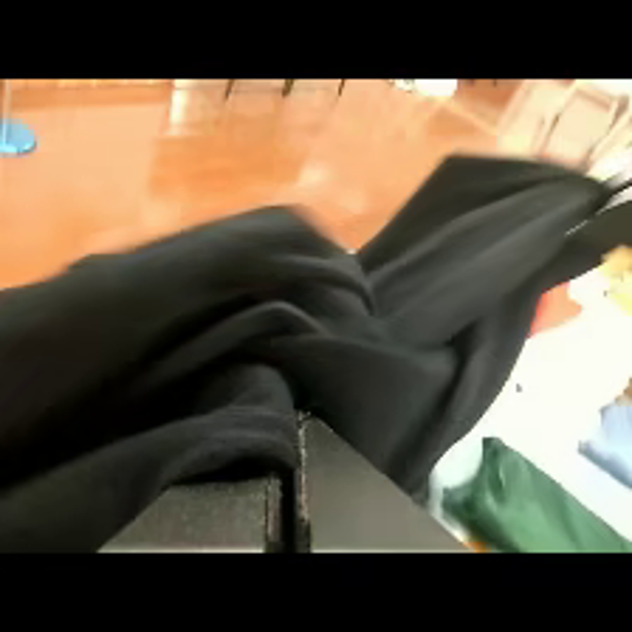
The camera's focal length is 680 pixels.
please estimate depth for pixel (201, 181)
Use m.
1.22 m
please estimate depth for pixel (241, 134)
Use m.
1.44 m
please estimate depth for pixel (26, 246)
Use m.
0.93 m
